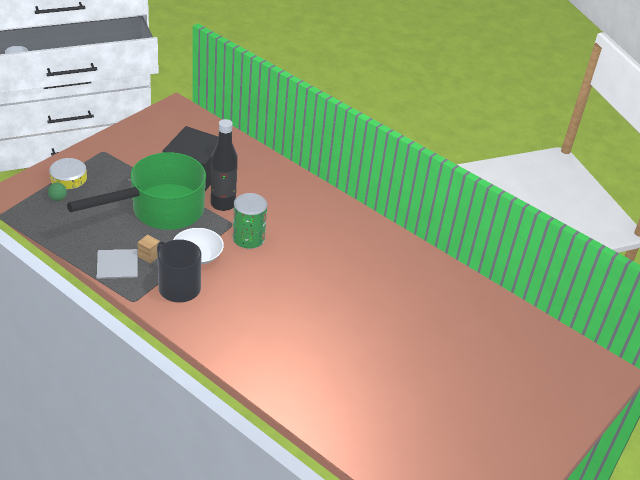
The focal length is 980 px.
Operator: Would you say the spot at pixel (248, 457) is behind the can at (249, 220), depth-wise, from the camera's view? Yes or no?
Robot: No
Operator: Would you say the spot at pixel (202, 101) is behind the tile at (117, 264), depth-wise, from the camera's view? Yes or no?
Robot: Yes
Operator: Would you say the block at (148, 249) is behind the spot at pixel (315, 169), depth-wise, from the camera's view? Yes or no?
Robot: No
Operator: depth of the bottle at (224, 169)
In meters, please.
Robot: About 2.23 meters
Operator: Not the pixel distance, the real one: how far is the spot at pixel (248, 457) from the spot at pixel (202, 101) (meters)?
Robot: About 1.61 meters
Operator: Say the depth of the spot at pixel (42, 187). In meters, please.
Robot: About 2.32 meters
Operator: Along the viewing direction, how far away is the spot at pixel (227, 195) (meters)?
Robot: About 2.28 meters
